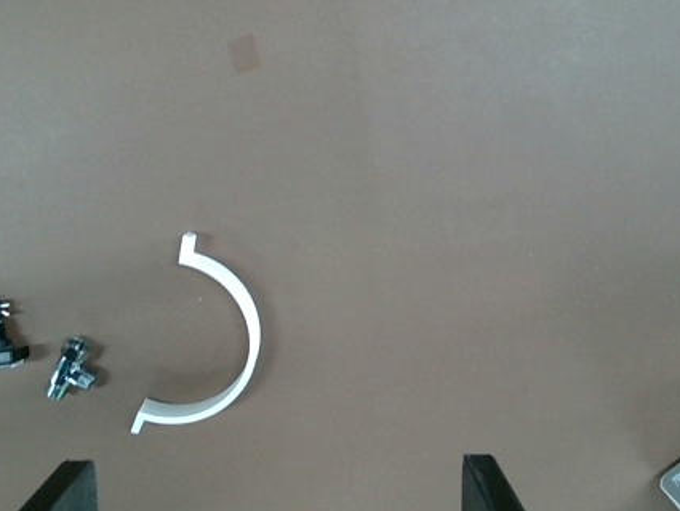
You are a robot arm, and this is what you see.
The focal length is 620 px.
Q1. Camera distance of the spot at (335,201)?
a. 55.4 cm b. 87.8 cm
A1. a

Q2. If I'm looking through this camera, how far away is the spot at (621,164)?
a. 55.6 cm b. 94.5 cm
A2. a

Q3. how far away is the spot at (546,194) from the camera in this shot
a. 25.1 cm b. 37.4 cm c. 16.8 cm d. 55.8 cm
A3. d

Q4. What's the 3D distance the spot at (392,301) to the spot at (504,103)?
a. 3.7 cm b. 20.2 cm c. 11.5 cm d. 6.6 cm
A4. b

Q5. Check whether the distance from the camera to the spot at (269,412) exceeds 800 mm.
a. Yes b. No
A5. b

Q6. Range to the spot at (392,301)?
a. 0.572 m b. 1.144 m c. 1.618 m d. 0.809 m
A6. a

